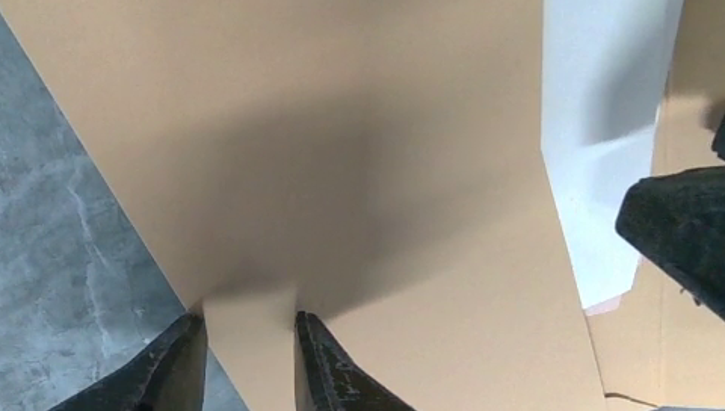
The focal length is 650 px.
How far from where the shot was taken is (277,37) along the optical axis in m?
0.113

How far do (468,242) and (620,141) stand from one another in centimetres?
3.7

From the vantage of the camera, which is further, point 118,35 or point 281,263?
point 281,263

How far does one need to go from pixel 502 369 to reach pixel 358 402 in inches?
3.82

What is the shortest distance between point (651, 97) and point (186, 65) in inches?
3.61

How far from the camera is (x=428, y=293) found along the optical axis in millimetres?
155

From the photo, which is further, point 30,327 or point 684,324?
point 684,324

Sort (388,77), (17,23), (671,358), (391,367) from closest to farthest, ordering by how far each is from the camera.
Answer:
1. (17,23)
2. (388,77)
3. (391,367)
4. (671,358)

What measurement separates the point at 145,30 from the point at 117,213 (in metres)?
0.038

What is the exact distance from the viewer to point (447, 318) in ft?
0.530

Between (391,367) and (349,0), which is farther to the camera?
(391,367)

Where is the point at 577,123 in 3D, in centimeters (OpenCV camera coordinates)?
(4.2, -1.6, 13.8)

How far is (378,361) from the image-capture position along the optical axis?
16.5 centimetres

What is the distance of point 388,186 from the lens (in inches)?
5.34

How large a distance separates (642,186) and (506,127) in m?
0.028

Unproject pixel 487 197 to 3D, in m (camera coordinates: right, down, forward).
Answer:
(0.026, -0.002, 0.143)

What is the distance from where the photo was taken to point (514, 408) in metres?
0.190

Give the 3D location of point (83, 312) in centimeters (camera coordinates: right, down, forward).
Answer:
(-6.1, 2.3, 13.6)

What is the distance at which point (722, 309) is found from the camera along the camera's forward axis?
11.5 cm

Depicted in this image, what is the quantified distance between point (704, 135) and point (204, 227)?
4.20 inches

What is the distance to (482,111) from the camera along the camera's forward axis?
0.131m

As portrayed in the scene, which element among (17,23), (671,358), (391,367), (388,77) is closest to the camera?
(17,23)

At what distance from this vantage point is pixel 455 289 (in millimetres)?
156
